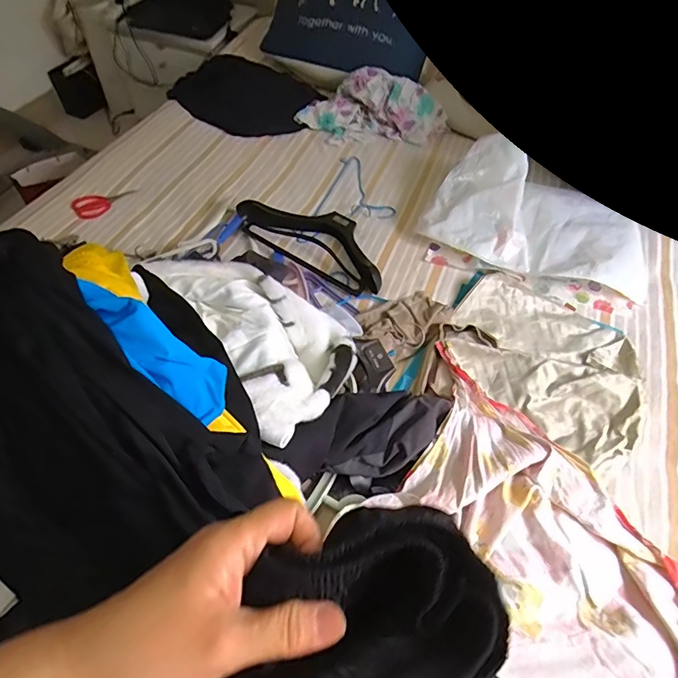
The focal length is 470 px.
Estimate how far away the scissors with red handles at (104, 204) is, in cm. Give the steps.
Endpoints: (72, 200), (133, 193)
Actual size ≈ 16.4 cm
Apparent size = sqrt((133 - 72)^2 + (200 - 193)^2) = 61 px
Depth = focal length * actual size / apparent size = 470 * 16.4 / 61 = 126.4 cm
